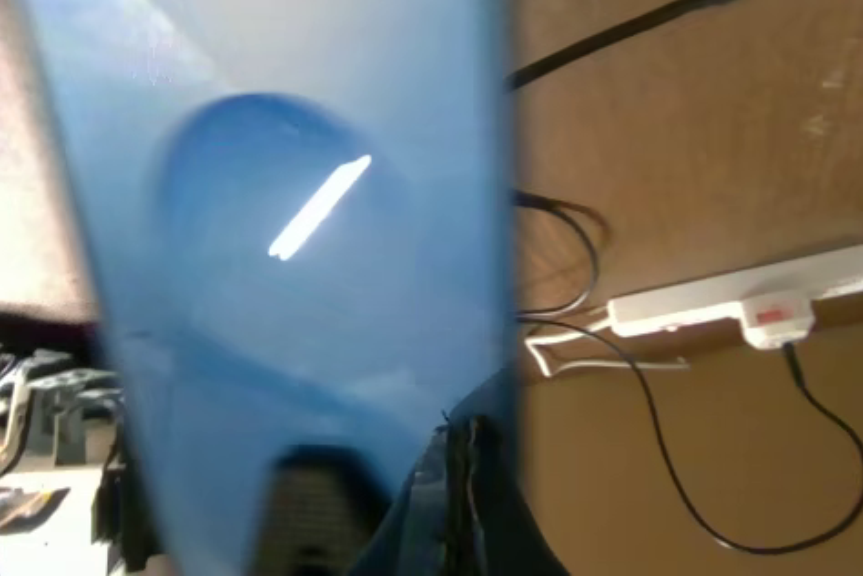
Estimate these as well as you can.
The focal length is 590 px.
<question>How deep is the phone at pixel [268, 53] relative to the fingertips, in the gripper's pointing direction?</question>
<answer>approx. 104 millimeters</answer>
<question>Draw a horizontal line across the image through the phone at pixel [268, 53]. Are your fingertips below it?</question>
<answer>yes</answer>
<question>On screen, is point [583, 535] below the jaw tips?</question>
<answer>yes</answer>
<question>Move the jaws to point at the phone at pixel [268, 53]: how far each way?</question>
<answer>left: 58 millimeters / up: 48 millimeters</answer>
